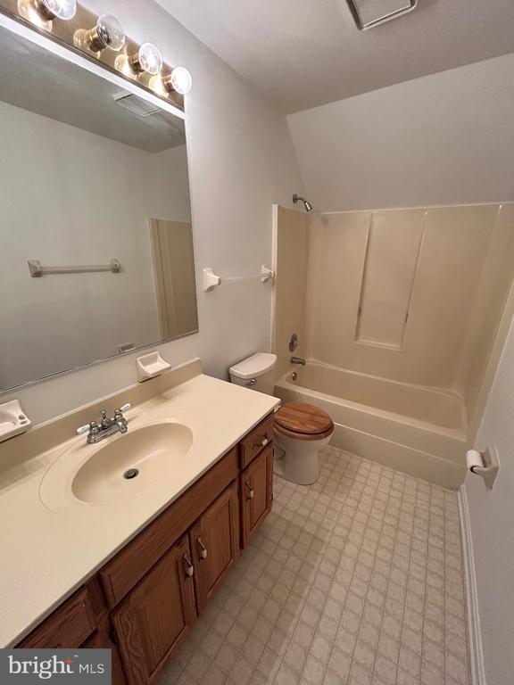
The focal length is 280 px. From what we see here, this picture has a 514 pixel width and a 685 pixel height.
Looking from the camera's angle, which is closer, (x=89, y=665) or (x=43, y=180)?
(x=89, y=665)

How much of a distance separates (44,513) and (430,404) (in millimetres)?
2567

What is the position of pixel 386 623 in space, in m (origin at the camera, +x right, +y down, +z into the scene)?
(0.54, 1.17, 1.15)

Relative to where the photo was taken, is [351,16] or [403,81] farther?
[403,81]

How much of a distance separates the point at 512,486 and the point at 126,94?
79.2 inches

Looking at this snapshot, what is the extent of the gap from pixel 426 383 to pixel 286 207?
1.86 meters

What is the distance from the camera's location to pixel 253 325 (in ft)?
6.25

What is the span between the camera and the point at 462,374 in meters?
2.23

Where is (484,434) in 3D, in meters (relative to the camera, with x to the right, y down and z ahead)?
(1.24, 0.50, 1.49)

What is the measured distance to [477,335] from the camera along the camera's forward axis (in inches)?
82.7

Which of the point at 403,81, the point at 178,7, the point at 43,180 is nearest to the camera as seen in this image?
the point at 43,180

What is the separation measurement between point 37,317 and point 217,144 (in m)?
1.14

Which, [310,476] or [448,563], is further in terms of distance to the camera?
[310,476]

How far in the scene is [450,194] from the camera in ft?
6.35

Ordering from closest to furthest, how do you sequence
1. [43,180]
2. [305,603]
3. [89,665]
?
[89,665]
[43,180]
[305,603]

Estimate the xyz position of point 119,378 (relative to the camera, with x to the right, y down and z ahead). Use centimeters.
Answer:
(-56, 15, 112)

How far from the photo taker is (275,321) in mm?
2123

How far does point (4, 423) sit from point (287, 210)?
1974 millimetres

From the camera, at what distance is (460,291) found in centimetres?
211

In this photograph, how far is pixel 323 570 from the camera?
134cm

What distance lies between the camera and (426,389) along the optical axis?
2346 mm

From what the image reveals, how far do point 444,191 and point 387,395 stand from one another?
1.64 m

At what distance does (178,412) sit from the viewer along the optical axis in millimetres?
1146
